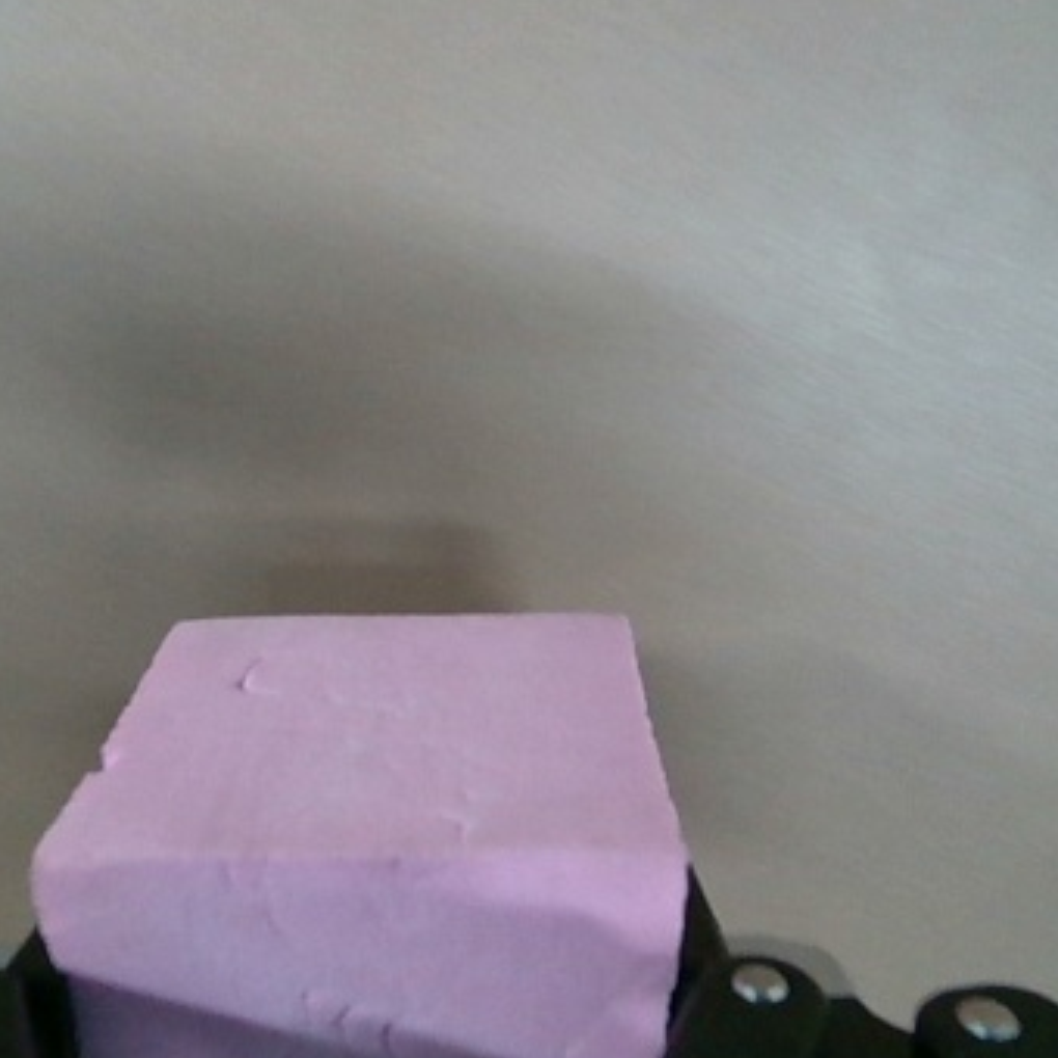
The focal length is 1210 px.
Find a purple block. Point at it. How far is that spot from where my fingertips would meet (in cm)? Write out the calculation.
Where the fingertips would meet: pixel (395, 863), depth ≈ 16.4 cm
Purple block: pixel (359, 888), depth ≈ 11.0 cm
Forward = object depth - fingertip depth = 11.0 - 16.4 = -5.4 cm
Right of the fingertips ≈ 0.0 cm
Down from the fingertips ≈ -1.7 cm
Straight-line distance = √(forward² + right² + down²) = √((-5.4)² + 0.0² + (-1.7)²) = 5.7 cm
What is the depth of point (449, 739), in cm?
13.0
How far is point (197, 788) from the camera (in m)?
0.121
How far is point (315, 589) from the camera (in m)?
0.228
